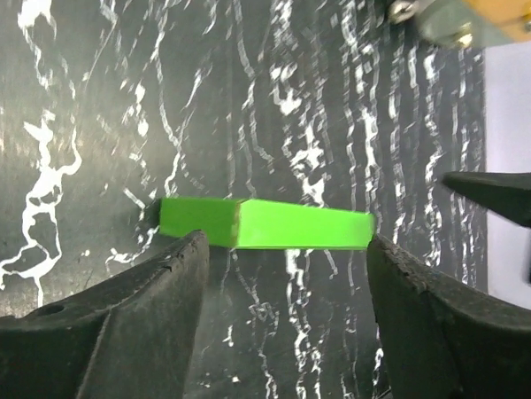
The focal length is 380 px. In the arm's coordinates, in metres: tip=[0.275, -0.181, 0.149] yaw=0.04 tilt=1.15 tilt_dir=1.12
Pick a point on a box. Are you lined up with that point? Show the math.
Box: pixel (278, 224)
Where the gripper would land if it went straight down: (137, 226)
Error right in the image: about 0.042 m
Error up in the image: about 0.002 m
Image right, in the arm's axes = (cos(yaw), sin(yaw)) = (cos(0.04), sin(0.04)) = (0.999, 0.040)
Image up, in the arm's axes = (-sin(yaw), cos(yaw)) = (-0.040, 0.999)
Move = error right * image right + error up * image up = 0.042 * (0.999, 0.040) + 0.002 * (-0.040, 0.999) = (0.042, 0.004) m
Goal = tip + move = (0.275, -0.181) + (0.042, 0.004) = (0.317, -0.177) m
Length of the move = sqrt(0.042^2 + 0.004^2) = 0.042 m
Lined up (within 0.02 m)? 0.042 >= 0.02, so no
